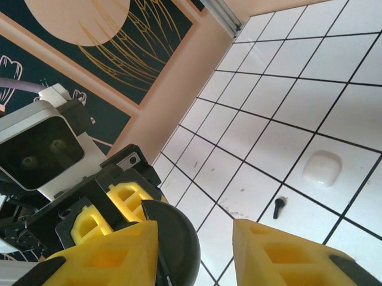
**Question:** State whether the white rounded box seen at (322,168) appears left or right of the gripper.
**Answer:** That's right.

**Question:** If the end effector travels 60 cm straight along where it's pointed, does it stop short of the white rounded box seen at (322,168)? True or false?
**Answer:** false

